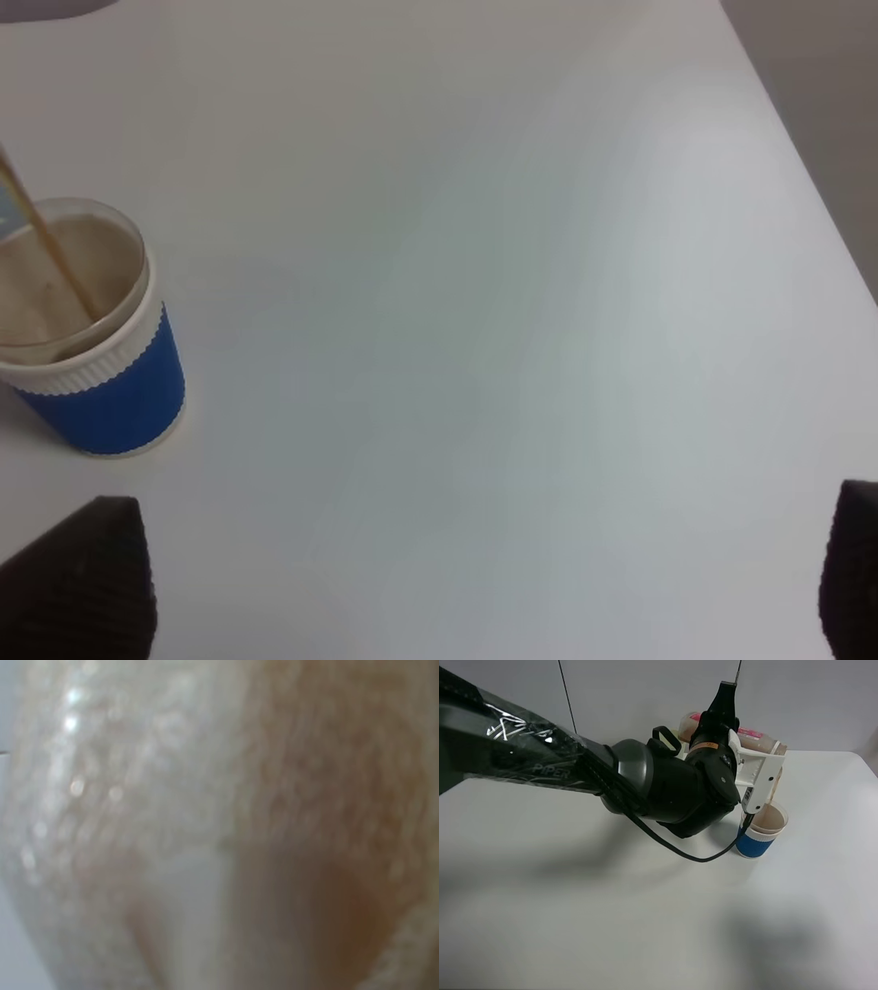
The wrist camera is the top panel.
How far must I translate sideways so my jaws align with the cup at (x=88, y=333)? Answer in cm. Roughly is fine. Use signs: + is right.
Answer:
-14
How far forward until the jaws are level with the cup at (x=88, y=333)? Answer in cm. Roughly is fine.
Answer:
20
